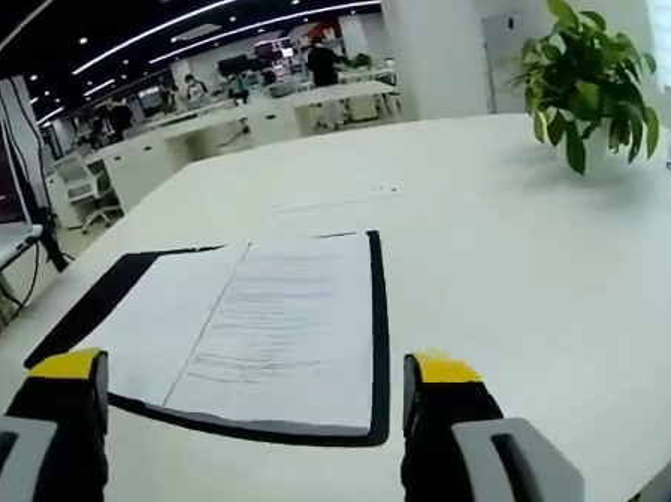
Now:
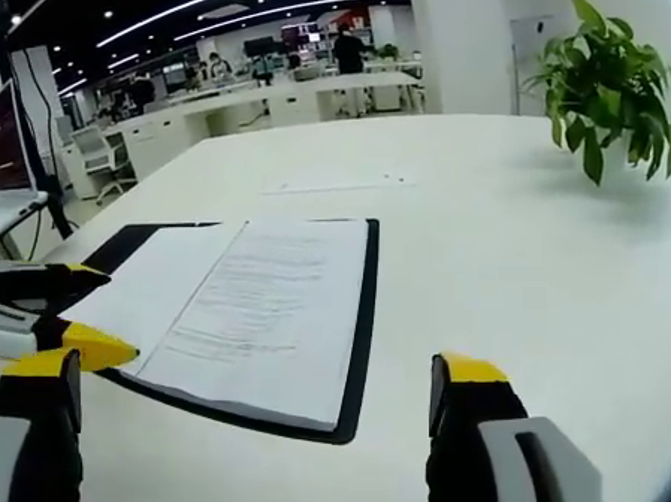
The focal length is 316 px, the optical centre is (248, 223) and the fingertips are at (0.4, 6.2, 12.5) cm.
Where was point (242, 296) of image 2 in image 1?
[258, 317]
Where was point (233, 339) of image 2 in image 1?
[256, 360]
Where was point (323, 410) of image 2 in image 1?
[355, 417]
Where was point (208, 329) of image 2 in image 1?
[229, 352]
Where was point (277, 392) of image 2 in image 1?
[308, 406]
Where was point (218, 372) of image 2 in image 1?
[247, 393]
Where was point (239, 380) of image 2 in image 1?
[269, 398]
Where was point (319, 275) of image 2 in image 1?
[330, 290]
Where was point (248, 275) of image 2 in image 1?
[261, 296]
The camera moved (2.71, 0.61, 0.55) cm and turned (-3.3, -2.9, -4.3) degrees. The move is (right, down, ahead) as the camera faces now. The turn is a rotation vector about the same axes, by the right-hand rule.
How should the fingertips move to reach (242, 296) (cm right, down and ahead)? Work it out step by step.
Match in image 1: (258, 317)
Lens distortion: small
With the camera's turn undone = (258, 317) rotated by (3.3, 2.9, 4.3) degrees = (267, 299)
Disparity in x = 267 - 242 = 25 px
Pixels from centre = 267 - 248 = 19 px
Depth = (focal length × move right - pixels from centre × move ahead) / disparity = (316 × 2.71 - 19 × 0.55) / 25 = (856.36 - 10.45) / 25 = 845.91 / 25 = 33.8 cm
Right of the camera ≈ -0.6 cm
Down from the camera ≈ 8.0 cm
Offset = (right, down, depth) - fingertips = (-0.6, 8.0, 33.8) - (0.4, 6.2, 12.5) = (-1.0, 1.8, 21.3) cm
Would the fingertips close on that exact spot? no
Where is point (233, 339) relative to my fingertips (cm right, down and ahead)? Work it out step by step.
Match in image 1: (256, 360)
Lens distortion: small
With the camera's turn undone = (256, 360) rotated by (3.3, 2.9, 4.3) degrees = (262, 340)
Disparity in x = 262 - 233 = 29 px
Pixels from centre = 262 - 248 = 14 px
Depth = (focal length × move right - pixels from centre × move ahead) / disparity = (316 × 2.71 - 14 × 0.55) / 29 = (856.36 - 7.7) / 29 = 848.66 / 29 = 29.3 cm
Right of the camera ≈ -1.4 cm
Down from the camera ≈ 11.3 cm
Offset = (right, down, depth) - fingertips = (-1.4, 11.3, 29.3) - (0.4, 6.2, 12.5) = (-1.8, 5.1, 16.8) cm
Would the fingertips close on that exact spot? no
